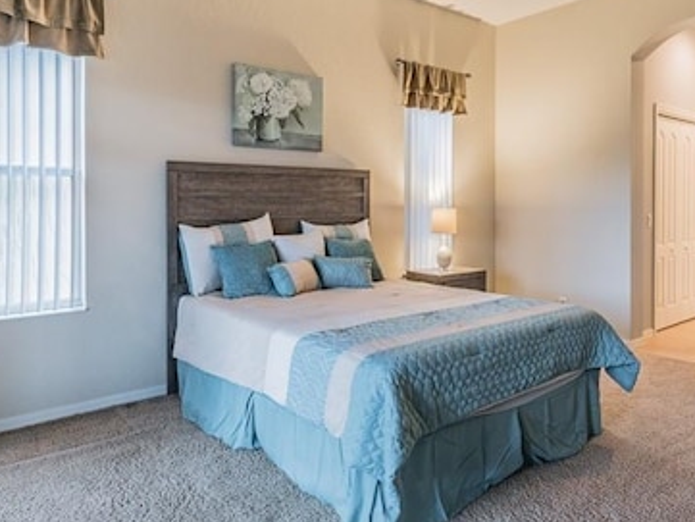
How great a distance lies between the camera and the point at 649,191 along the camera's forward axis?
196 inches

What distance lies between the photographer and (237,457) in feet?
9.48

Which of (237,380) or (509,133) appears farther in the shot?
(509,133)

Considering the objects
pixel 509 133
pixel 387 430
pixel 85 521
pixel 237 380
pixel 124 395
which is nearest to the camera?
pixel 387 430

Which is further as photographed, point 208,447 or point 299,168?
point 299,168

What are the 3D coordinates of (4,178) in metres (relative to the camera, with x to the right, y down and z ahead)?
(-1.87, -0.47, 3.13)

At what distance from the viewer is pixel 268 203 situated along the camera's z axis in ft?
13.4

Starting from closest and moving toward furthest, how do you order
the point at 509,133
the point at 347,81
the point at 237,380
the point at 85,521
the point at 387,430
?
the point at 387,430, the point at 85,521, the point at 237,380, the point at 347,81, the point at 509,133

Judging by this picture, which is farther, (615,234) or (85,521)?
(615,234)

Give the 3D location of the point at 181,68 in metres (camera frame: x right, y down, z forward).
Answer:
(-1.09, -1.29, 3.66)

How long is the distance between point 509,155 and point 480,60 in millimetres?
1002

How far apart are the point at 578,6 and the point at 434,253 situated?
263cm

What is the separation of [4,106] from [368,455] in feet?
8.86

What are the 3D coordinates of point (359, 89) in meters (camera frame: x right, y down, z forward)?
(0.10, -1.45, 4.59)

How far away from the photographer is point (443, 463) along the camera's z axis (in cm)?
227

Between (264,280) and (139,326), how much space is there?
877 millimetres

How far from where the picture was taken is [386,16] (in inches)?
185

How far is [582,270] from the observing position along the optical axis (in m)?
5.04

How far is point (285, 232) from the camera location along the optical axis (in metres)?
4.18

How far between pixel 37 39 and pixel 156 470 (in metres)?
2.36

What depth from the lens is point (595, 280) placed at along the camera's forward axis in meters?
4.95

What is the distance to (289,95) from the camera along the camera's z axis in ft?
13.4

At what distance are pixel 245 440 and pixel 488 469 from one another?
3.97 feet
